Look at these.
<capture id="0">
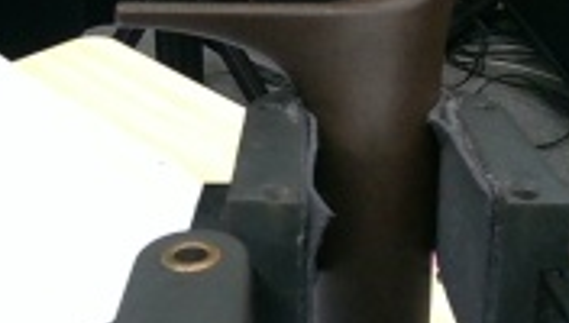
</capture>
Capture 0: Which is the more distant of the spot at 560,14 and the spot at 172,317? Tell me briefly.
The more distant is the spot at 560,14.
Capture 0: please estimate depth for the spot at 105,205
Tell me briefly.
I'd say 38.3 cm.
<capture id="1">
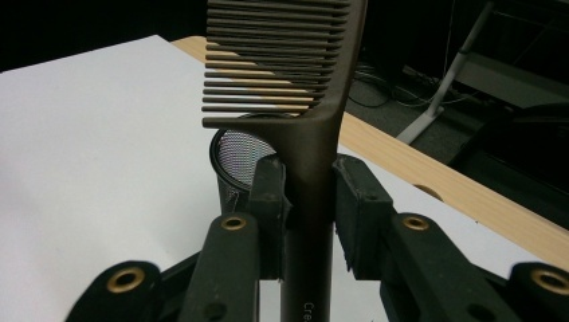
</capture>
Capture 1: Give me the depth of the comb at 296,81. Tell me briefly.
Somewhere near 8.0 cm.
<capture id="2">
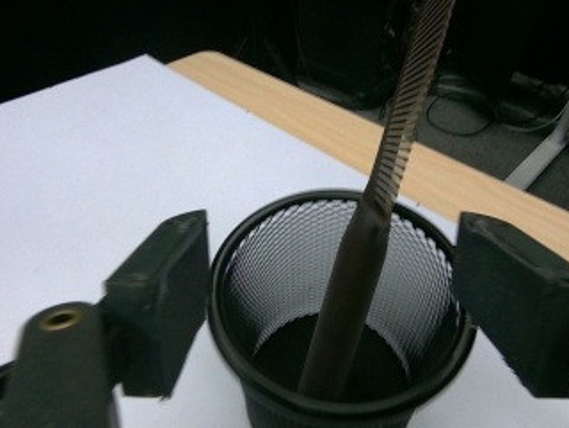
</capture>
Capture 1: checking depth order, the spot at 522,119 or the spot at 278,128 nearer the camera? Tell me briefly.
Should be the spot at 278,128.
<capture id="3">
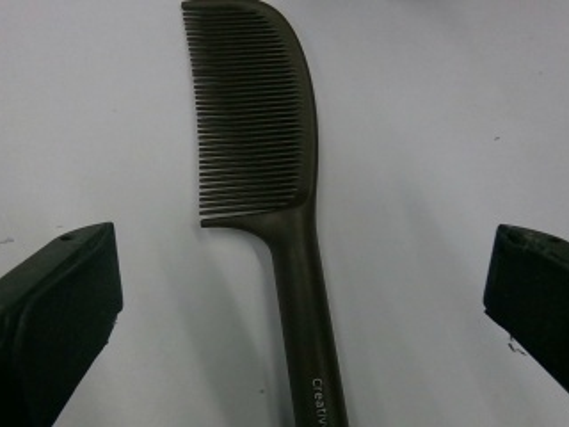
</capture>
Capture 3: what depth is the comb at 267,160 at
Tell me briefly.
Depth: 15.7 cm.
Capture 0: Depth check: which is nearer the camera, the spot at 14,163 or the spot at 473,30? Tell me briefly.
The spot at 14,163, I think.
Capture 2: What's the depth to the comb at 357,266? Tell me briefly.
That's 12.3 cm.
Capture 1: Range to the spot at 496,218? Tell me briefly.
Its depth is about 34.0 cm.
